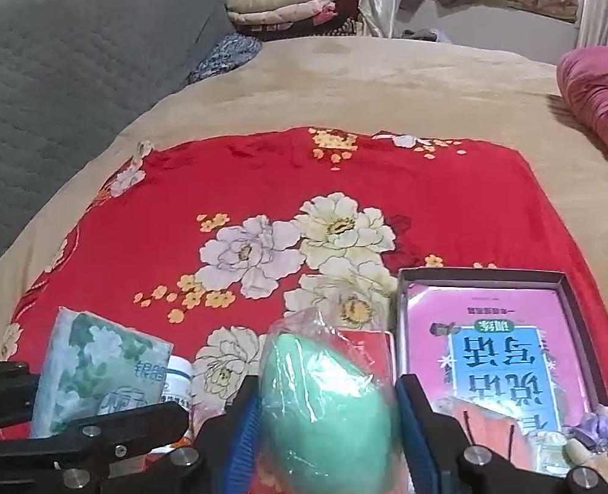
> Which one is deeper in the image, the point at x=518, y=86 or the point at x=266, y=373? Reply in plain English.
the point at x=518, y=86
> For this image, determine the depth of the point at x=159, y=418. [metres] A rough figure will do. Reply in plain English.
I'd estimate 0.13 m.
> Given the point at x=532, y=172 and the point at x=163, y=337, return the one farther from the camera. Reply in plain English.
The point at x=532, y=172 lies farther out.
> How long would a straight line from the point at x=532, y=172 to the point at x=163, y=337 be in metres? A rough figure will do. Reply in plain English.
I get 0.70 m.
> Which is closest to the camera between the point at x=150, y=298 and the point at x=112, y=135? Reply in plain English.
The point at x=150, y=298 sits closer.
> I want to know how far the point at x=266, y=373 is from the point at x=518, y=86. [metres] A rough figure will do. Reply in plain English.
roughly 1.32 m
